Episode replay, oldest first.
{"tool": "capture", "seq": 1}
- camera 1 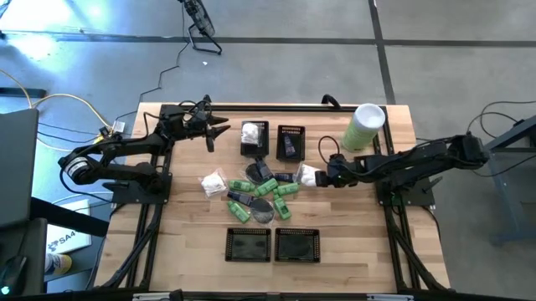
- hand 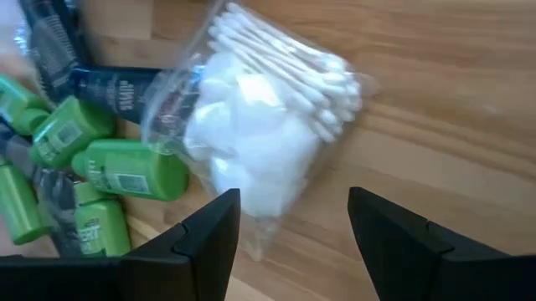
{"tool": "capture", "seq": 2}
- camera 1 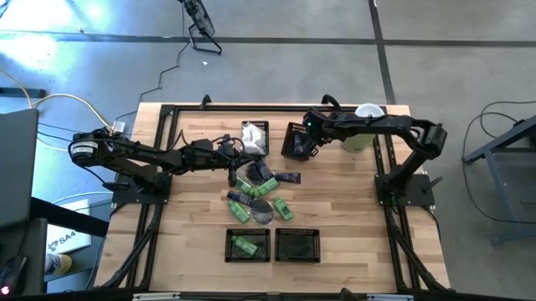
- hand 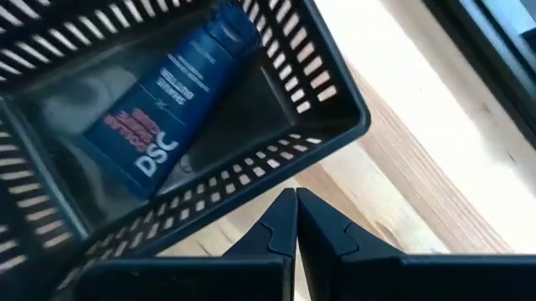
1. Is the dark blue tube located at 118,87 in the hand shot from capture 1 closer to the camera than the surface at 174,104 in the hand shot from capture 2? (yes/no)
No
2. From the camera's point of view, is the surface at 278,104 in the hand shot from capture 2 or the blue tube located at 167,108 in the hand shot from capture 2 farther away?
The surface at 278,104 in the hand shot from capture 2
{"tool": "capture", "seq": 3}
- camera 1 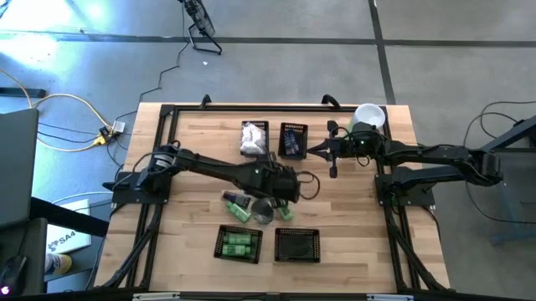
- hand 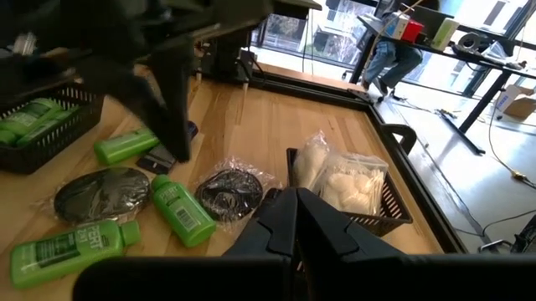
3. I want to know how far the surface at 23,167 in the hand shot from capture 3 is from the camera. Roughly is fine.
306 mm
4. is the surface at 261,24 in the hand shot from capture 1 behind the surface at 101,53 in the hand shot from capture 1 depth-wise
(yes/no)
No
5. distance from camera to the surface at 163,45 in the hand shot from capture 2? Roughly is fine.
151 mm
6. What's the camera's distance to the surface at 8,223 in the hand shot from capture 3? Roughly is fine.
269 mm
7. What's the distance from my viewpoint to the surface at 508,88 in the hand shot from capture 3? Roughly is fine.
3366 mm
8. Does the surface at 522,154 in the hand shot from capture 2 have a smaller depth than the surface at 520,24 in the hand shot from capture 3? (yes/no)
Yes
